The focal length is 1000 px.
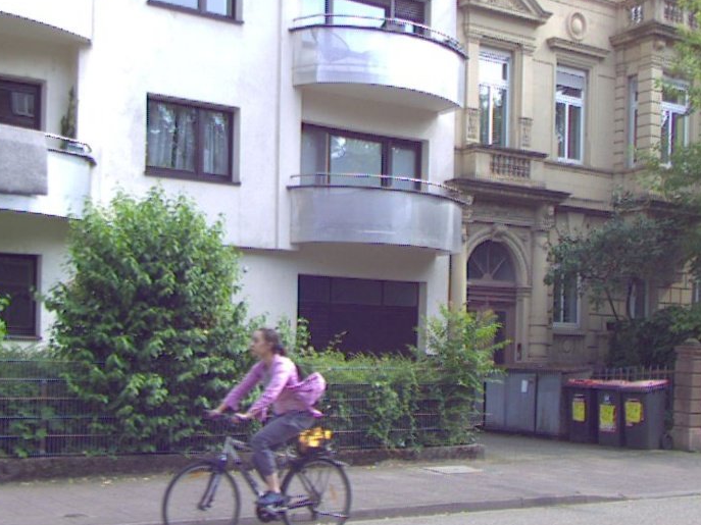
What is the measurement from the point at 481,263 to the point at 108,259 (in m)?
13.0

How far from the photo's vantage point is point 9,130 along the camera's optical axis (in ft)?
49.5

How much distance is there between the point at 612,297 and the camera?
83.2 ft

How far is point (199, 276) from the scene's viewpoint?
38.3 ft

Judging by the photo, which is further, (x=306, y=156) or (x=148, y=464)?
(x=306, y=156)

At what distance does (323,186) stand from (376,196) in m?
1.01

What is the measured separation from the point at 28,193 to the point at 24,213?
1.26 meters

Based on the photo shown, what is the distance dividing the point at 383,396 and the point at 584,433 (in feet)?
18.8

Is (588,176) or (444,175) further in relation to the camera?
(588,176)

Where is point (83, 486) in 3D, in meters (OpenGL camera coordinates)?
(-2.75, -2.20, -9.94)

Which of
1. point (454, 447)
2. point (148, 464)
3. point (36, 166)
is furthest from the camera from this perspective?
point (36, 166)

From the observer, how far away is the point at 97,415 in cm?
1145

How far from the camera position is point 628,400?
17.0 m

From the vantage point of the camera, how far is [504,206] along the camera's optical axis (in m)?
23.1

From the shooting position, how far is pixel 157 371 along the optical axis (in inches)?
453

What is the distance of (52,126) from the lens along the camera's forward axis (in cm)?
1684

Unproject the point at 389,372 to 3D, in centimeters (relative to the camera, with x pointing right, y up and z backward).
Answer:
(50, -146, -1379)

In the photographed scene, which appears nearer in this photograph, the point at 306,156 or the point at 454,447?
the point at 454,447

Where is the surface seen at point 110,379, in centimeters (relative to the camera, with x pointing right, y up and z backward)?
(-276, -129, -1126)

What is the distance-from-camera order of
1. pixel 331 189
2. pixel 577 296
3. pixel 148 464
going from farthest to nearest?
pixel 577 296, pixel 331 189, pixel 148 464

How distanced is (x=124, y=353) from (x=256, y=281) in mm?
7851

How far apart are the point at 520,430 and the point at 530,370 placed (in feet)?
4.68

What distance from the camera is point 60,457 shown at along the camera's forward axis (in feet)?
35.3
